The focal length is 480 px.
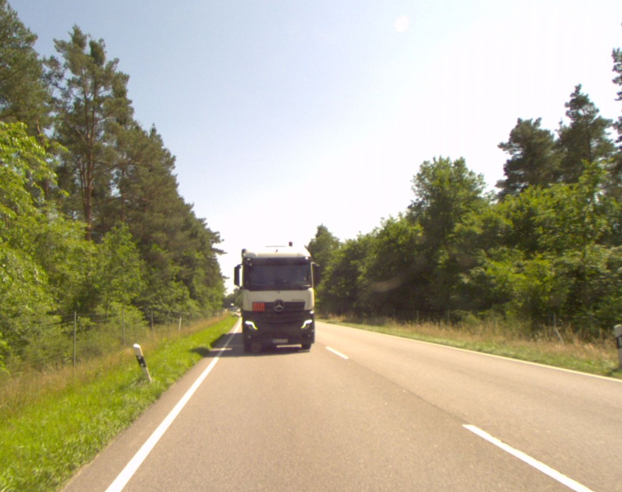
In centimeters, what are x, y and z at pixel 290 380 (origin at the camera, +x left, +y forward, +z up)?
(49, 1042, -299)

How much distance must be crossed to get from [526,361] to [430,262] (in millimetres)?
30249

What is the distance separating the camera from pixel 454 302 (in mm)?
35693

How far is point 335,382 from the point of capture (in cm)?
1012

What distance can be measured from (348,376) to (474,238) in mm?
26574

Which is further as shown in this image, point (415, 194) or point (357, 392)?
point (415, 194)

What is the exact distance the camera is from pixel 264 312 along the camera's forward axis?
16755 millimetres

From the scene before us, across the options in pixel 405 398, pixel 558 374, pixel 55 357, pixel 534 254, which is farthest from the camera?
pixel 534 254

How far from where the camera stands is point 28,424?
6.68 meters

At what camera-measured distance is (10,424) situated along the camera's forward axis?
638 cm

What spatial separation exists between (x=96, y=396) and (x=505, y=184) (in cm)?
5041

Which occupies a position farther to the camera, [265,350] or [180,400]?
[265,350]

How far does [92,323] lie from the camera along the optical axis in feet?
83.4

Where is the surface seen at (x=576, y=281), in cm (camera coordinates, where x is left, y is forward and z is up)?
(-1525, 3002, -225)

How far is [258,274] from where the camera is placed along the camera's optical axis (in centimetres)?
1847

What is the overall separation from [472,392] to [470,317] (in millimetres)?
19959

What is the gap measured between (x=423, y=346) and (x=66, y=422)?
13.9m

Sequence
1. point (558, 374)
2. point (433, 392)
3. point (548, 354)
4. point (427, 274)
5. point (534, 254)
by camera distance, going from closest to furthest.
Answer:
point (433, 392)
point (558, 374)
point (548, 354)
point (534, 254)
point (427, 274)

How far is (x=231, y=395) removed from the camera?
867 centimetres

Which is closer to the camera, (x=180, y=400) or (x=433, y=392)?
(x=180, y=400)

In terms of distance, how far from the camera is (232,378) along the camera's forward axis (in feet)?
35.6

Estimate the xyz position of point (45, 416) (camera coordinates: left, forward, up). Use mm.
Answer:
(4345, 7154, -2748)

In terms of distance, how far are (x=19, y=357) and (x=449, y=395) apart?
16.6 metres
